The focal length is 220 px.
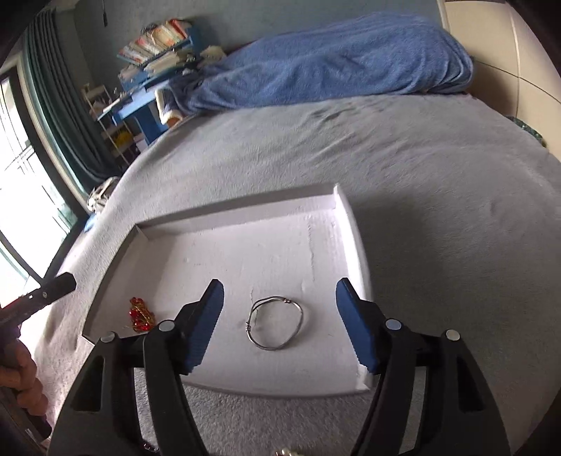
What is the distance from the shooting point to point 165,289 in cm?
22.0

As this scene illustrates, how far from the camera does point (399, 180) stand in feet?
0.825

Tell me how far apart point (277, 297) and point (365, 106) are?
560 mm

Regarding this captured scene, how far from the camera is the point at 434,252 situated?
166 millimetres

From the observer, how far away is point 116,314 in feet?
0.677

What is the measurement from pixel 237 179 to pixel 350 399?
1.125 ft

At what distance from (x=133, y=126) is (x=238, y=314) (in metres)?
2.215

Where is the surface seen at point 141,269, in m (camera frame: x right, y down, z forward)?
(-0.189, 0.055, 0.255)

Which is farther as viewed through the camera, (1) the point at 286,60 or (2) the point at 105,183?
(2) the point at 105,183

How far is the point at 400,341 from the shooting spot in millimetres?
62

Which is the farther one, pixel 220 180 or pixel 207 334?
pixel 220 180

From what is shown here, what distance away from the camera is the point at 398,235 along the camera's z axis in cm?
19.4

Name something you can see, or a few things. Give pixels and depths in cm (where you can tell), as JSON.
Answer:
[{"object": "bed", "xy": [438, 175], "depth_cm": 23.7}, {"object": "shallow white tray", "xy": [351, 225], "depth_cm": 17.2}, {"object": "blue blanket", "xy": [333, 60], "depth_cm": 60.9}, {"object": "silver bangle", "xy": [275, 323]}, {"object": "necklace", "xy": [141, 315]}]

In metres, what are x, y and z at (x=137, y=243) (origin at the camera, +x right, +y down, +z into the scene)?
(-0.211, 0.020, 0.277)

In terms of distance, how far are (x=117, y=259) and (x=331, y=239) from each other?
0.911 ft

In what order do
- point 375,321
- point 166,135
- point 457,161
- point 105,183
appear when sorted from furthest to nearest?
point 105,183
point 166,135
point 457,161
point 375,321

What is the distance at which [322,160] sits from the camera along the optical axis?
1.089 feet

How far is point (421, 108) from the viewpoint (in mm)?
432
